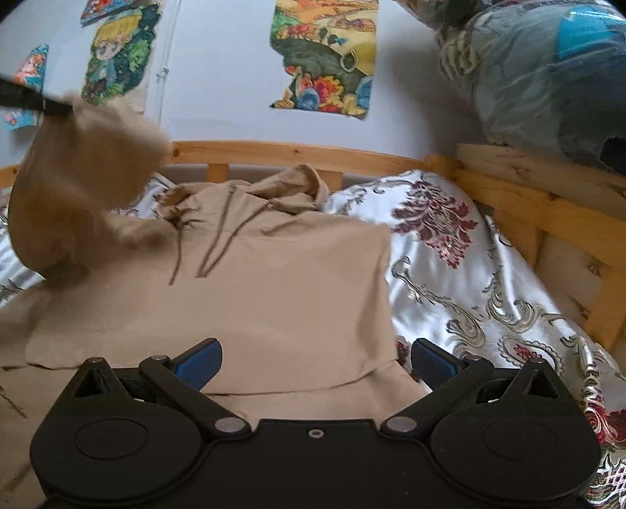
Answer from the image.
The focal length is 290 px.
Question: Nearer to camera: point (259,158), or point (222,307)?
Answer: Point (222,307).

Question: Relative to the camera, is point (447,258) farther off than point (277,145)? Write 1 for yes and 0 for no.
Answer: 0

Question: How far from point (222,307) is point (259,158)? A rough figure will do. Say it as you would aloud.
Answer: Three hundred eighty-six millimetres.

